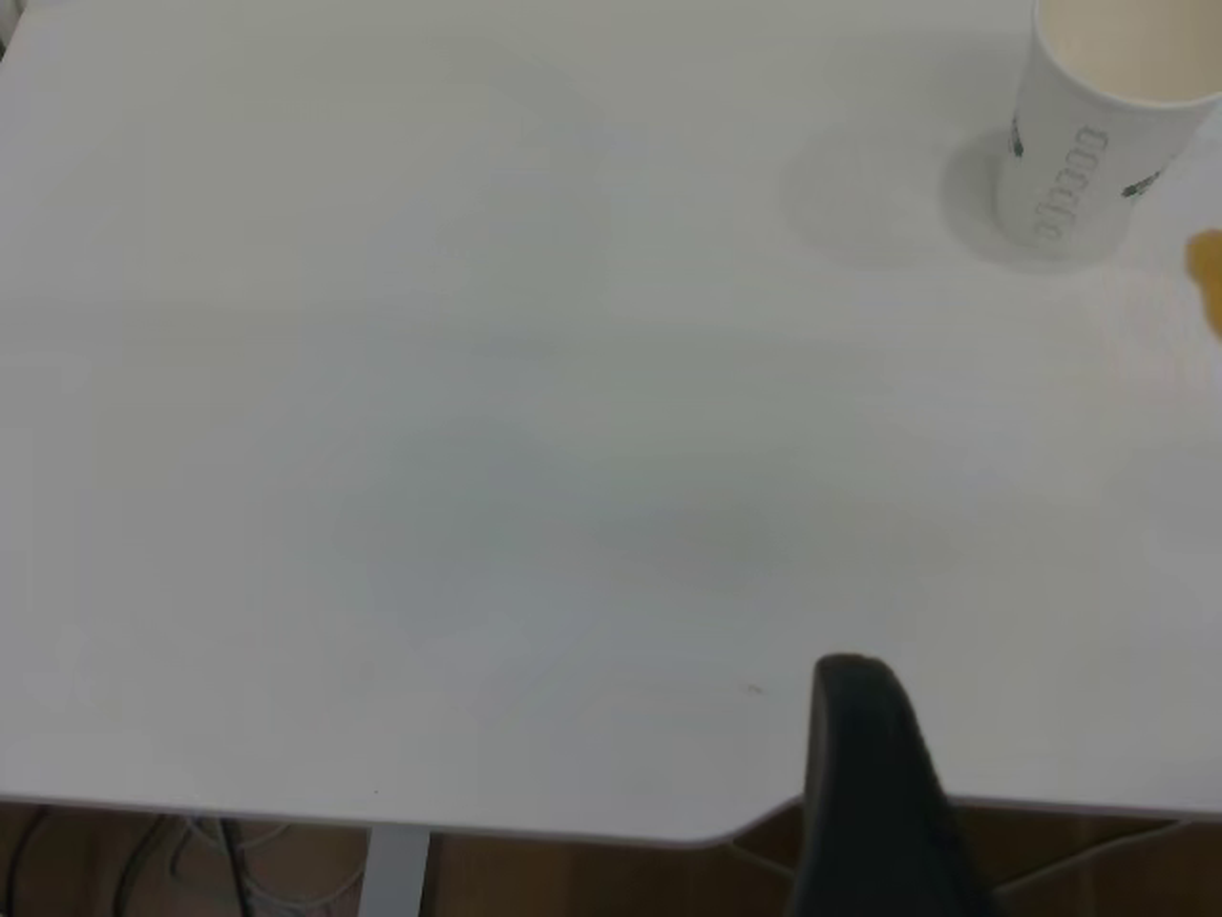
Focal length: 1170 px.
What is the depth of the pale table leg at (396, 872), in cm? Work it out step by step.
Actual span ~ 5.9 cm
Edge pixels: (366, 868), (423, 876)
Span in the image = sqrt((423 - 366)**2 + (876 - 868)**2) = 58 px
Depth = focal length * actual span / span in the image = 1170 * 5.9 / 58 = 119.0 cm
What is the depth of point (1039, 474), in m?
0.504
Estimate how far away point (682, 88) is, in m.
0.604
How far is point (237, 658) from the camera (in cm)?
47.1
